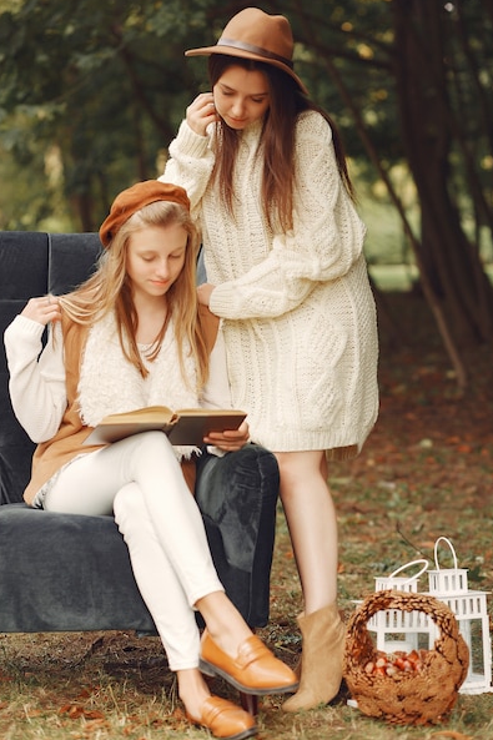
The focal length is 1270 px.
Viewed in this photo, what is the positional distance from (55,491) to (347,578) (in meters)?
1.94

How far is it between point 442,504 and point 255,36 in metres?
3.70

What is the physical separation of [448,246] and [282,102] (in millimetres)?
8455

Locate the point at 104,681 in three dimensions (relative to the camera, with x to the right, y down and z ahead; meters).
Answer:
(-0.43, 0.94, 3.85)

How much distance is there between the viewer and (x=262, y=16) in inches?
149

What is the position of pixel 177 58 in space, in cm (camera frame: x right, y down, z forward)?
(-62, -280, 1138)

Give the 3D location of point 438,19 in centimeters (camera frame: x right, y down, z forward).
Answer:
(161, -293, 1061)

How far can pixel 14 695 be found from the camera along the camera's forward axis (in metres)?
3.67

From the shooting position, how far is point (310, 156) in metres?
3.76

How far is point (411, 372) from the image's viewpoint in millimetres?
11169

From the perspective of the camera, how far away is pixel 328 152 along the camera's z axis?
148 inches

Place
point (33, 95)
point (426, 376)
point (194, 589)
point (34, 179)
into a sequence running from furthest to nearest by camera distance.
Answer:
point (34, 179) > point (426, 376) > point (33, 95) > point (194, 589)

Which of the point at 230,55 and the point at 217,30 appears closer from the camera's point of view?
the point at 230,55

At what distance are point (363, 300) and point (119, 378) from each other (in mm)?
774

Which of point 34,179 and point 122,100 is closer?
point 122,100

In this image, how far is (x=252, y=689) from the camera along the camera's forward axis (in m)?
3.25

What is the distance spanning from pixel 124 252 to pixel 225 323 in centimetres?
39

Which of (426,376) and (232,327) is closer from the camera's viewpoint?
(232,327)

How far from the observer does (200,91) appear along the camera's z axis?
1027 cm

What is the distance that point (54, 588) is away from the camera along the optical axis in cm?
346

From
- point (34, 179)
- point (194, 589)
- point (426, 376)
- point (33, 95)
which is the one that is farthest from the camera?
point (34, 179)

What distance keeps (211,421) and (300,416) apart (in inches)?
14.2

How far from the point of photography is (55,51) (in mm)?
8893
